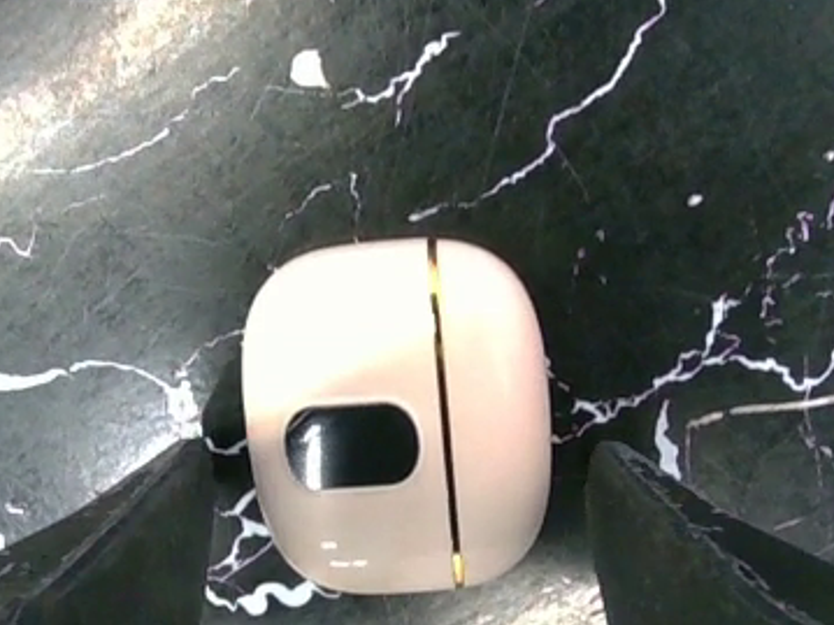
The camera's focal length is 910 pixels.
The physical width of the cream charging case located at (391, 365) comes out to 4.3 cm.
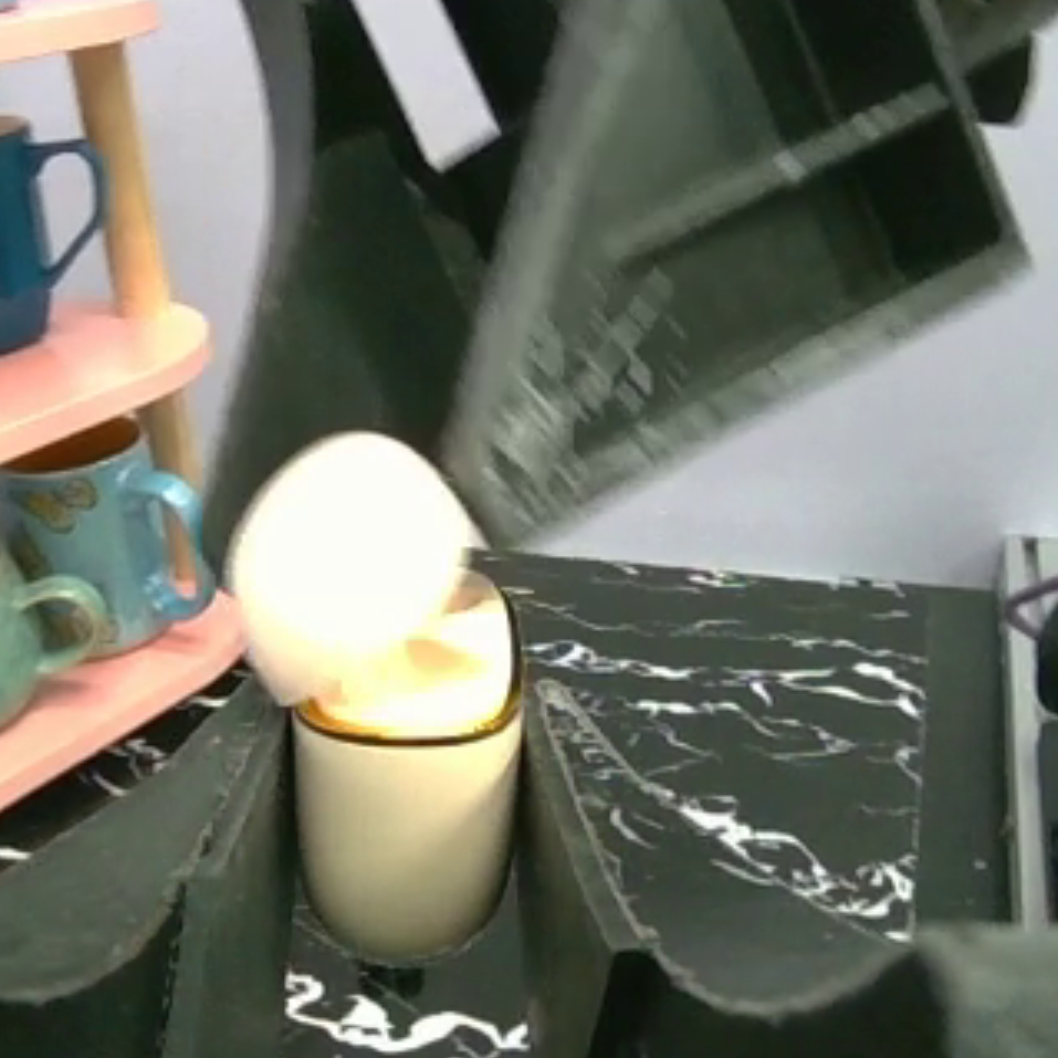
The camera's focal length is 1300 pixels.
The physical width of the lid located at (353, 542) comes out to 2.4 cm.
